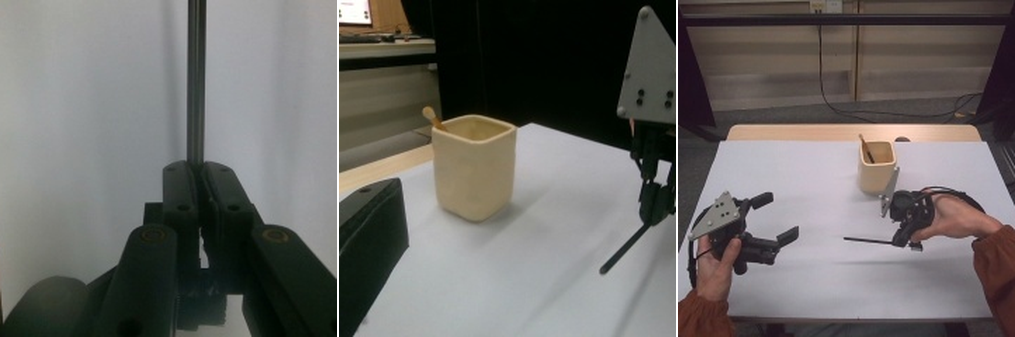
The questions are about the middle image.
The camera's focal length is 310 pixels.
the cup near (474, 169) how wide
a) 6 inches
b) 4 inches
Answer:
b) 4 inches
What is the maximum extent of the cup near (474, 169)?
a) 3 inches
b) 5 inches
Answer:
b) 5 inches
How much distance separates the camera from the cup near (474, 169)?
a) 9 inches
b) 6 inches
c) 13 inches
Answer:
c) 13 inches
